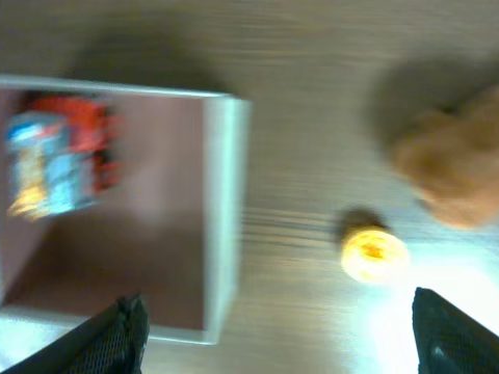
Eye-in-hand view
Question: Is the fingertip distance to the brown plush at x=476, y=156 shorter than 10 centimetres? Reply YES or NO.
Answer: NO

